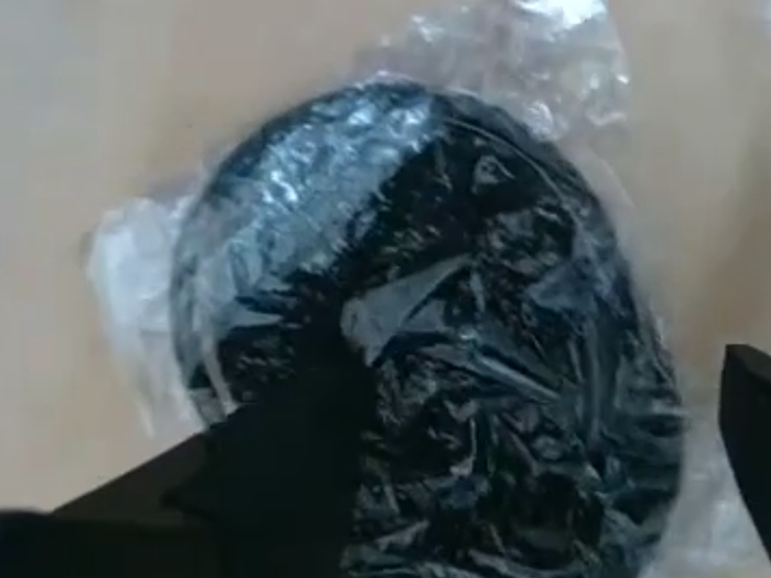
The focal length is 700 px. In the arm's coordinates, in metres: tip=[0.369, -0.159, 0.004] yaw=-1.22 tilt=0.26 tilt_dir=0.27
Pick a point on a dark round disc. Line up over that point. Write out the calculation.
Dark round disc: pixel (425, 349)
Going straight down, the gripper lands at: (540, 370)
Offset right in the image: about -0.018 m
Offset up in the image: about 0.004 m
Image right, in the arm's axes = (cos(yaw), sin(yaw)) = (cos(-1.22), sin(-1.22)) = (0.344, -0.939)
Image up, in the arm's axes = (-sin(yaw), cos(yaw)) = (0.939, 0.344)
Move = offset right * image right + offset up * image up = -0.018 * (0.344, -0.939) + 0.004 * (0.939, 0.344) = (-0.002, 0.018) m
Goal = tip + move = (0.369, -0.159) + (-0.002, 0.018) = (0.367, -0.141) m
Distance to move = sqrt((-0.002)^2 + 0.018^2) = 0.018 m
Lined up already (within 0.02 m)? 0.018 < 0.02, so yes
